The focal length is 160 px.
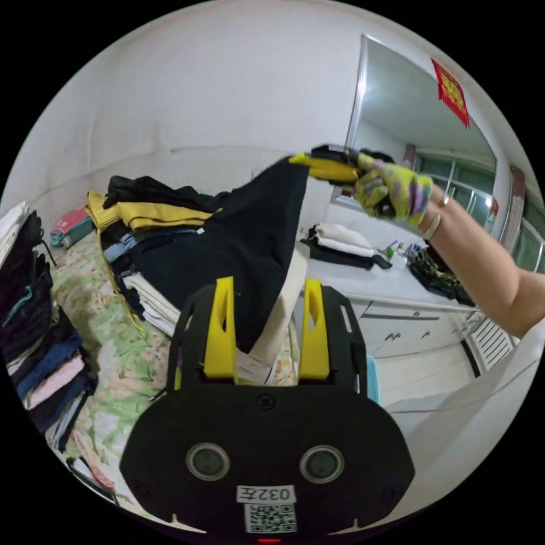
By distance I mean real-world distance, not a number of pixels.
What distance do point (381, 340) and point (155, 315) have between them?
121.4 centimetres

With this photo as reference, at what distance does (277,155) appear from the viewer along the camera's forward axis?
2.470 ft

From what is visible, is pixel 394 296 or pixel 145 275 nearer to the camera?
pixel 145 275

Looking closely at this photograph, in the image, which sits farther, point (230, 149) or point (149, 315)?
point (230, 149)

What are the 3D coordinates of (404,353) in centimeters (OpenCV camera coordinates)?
(120.6, 69.8, 108.7)

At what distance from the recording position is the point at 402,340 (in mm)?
921

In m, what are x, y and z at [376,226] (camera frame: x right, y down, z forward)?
(0.733, -0.368, 0.982)

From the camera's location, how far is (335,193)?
86.1 cm

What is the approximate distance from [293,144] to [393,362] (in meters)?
1.822

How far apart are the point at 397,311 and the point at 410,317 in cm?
17.7

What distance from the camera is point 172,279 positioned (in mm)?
195

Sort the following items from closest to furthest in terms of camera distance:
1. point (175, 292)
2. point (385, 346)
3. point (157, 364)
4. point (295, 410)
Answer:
point (295, 410) < point (175, 292) < point (157, 364) < point (385, 346)

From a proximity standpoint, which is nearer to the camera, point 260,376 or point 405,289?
point 260,376

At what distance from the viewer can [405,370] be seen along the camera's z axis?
1007 mm

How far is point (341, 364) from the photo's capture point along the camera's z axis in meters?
0.064

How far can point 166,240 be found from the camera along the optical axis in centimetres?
28.6

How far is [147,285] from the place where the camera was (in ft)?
0.610

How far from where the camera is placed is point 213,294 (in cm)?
9.7

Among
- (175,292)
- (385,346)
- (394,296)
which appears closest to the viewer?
(175,292)

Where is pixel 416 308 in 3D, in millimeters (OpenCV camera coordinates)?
(824, 175, 695)

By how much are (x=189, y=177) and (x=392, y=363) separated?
214.4 centimetres

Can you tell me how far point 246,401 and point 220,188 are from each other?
3.539ft

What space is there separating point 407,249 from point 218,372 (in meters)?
1.512
